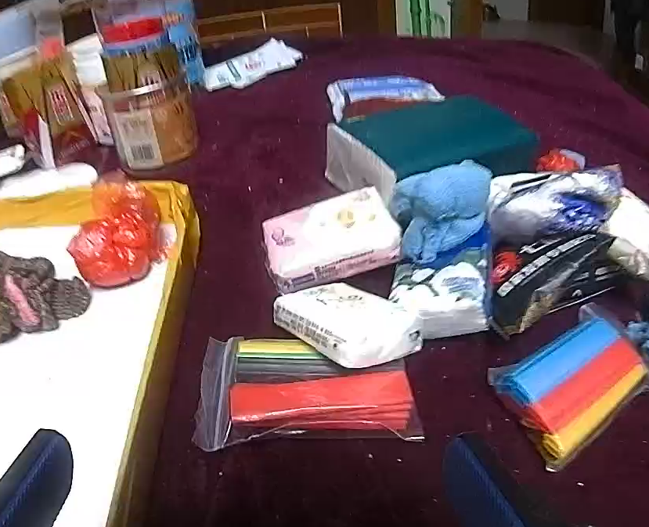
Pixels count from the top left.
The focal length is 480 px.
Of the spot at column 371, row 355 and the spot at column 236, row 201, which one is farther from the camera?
The spot at column 236, row 201
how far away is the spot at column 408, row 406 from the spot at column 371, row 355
Roughly 0.028 meters
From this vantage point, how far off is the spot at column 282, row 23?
Roughly 1.151 meters
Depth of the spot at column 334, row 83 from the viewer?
Roughly 0.555 meters
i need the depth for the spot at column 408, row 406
Roughly 0.202 meters
